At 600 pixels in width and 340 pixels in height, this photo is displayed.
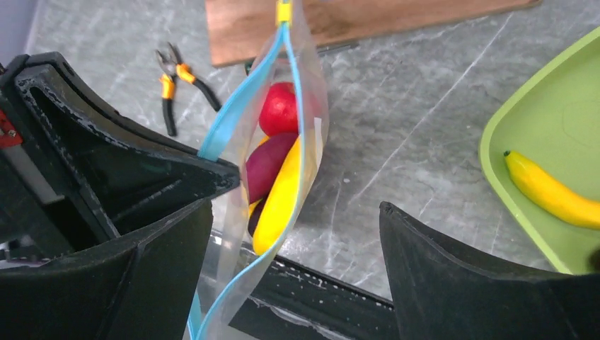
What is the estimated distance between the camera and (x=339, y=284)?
424 mm

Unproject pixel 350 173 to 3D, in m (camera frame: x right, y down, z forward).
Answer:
(0.062, 0.007, 0.423)

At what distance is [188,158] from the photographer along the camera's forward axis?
180mm

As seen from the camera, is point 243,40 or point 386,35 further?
point 243,40

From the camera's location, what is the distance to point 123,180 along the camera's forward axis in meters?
0.16

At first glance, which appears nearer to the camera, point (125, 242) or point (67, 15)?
point (125, 242)

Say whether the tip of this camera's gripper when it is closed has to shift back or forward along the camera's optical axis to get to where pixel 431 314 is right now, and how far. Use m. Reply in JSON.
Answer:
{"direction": "back", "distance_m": 0.063}

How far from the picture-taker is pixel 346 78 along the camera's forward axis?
1.398 feet

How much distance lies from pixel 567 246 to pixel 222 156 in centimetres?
41.9

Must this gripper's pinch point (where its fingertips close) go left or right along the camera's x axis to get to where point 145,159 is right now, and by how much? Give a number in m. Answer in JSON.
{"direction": "left", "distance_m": 0.079}

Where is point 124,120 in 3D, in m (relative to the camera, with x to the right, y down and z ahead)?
(-0.101, -0.027, 0.171)

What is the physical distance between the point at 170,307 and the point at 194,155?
103mm

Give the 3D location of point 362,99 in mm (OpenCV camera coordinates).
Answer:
(78, -95, 422)

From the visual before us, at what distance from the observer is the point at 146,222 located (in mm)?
180

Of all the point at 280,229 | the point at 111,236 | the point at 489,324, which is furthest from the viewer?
the point at 280,229

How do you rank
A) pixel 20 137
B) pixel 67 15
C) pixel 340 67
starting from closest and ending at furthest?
pixel 20 137
pixel 340 67
pixel 67 15

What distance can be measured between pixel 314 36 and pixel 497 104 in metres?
0.26

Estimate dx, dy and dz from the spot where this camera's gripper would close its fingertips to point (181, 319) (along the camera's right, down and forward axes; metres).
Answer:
(-0.041, 0.038, -0.035)

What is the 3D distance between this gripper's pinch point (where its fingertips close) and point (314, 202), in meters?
0.28

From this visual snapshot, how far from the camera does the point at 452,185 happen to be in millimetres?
397

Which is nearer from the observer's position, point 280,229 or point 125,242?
point 125,242

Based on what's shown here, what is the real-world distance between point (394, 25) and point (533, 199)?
0.28 metres

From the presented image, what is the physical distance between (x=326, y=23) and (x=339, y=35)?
0.085 feet

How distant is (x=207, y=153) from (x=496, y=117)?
29.0 cm

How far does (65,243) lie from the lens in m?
0.14

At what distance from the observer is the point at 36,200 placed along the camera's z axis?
5.06 inches

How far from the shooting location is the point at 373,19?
408mm
